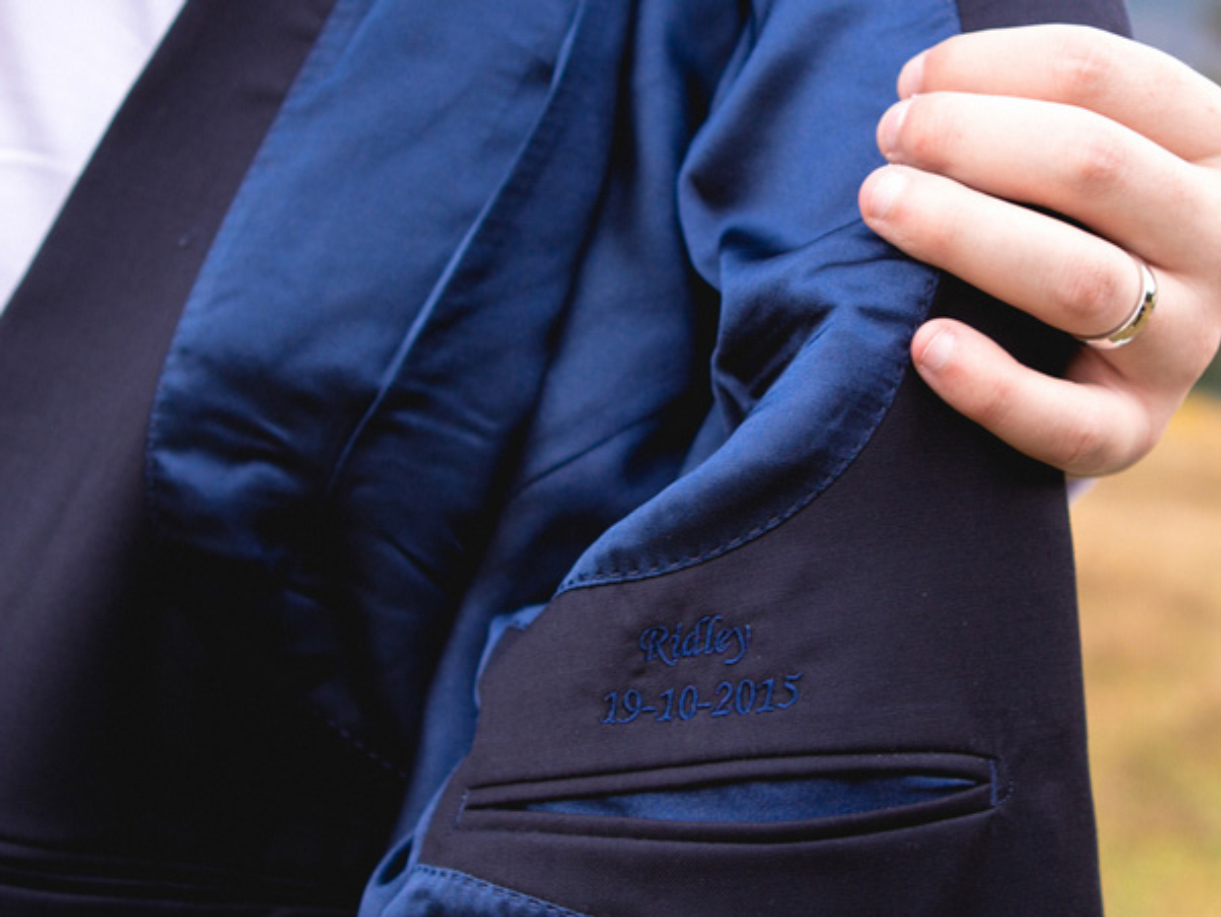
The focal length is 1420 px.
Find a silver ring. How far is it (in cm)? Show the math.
Position in the image: (1134, 317)
Endpoints: (1106, 347), (1153, 272)
Apparent size = √((1153 - 1106)² + (347 - 272)²) = 89 px
Real size ≈ 2.0 cm
Depth = focal length × real size / apparent size = 1420 × 2.0 / 89 = 31.9 cm
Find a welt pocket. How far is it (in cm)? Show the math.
Position in the image: (749, 798)
Endpoints: (457, 818), (1009, 790)
Apparent size = √((1009 - 457)² + (818 - 790)²) = 553 px
Real size ≈ 12.4 cm
Depth = focal length × real size / apparent size = 1420 × 12.4 / 553 = 31.8 cm
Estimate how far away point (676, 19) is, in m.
0.38
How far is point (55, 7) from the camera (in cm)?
39.1
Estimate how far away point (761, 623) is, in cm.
32.1
